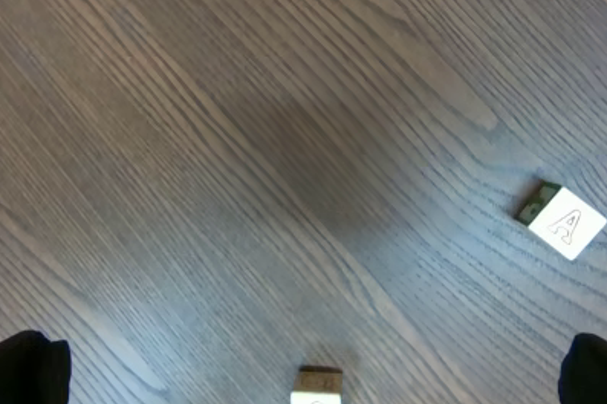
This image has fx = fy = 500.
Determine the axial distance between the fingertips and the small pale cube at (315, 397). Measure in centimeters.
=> Roughly 14.5 cm.
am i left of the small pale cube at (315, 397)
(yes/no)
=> Yes.
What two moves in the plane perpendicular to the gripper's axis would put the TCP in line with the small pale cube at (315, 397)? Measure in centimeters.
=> 1.3 cm to the right and 17.6 cm down.
